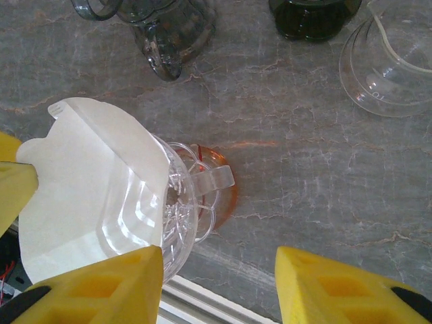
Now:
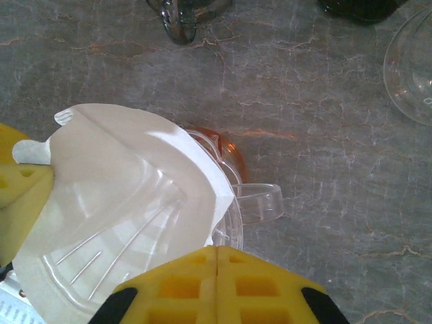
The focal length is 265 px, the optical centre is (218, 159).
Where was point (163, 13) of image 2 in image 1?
[149, 59]
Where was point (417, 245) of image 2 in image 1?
[406, 230]
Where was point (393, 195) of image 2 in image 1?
[373, 184]
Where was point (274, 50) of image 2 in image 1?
[248, 75]
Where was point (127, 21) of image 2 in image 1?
[130, 70]
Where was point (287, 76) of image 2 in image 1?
[261, 93]
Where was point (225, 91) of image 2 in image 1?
[212, 113]
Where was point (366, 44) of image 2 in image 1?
[324, 58]
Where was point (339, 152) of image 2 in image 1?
[317, 151]
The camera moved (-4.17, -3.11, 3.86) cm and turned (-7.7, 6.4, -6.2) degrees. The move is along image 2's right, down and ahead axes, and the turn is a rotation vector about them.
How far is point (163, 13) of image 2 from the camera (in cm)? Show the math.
In image 1: (149, 59)
Lens distortion: small
With the camera's turn undone = (149, 59) rotated by (7.7, -6.4, 6.2) degrees = (125, 2)
Disparity in x = 125 − 163 = -38 px
Pixels from centre = 125 − 218 = -93 px
Depth = (focal length × move right − pixels from centre × move ahead) ÷ disparity = (265 × (-4.17) − (-93) × 3.86) ÷ (-38) = (-1105.05 − (-358.98)) ÷ (-38) = -746.07 ÷ (-38) = 19.6 cm
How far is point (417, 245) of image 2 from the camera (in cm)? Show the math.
In image 1: (406, 230)
Lens distortion: small
With the camera's turn undone = (406, 230) rotated by (7.7, -6.4, 6.2) degrees = (354, 206)
Disparity in x = 354 − 417 = -63 px
Pixels from centre = 354 − 218 = 136 px
Depth = (focal length × move right − pixels from centre × move ahead) ÷ disparity = (265 × (-4.17) − 136 × 3.86) ÷ (-63) = (-1105.05 − 524.96) ÷ (-63) = -1630.01 ÷ (-63) = 25.9 cm
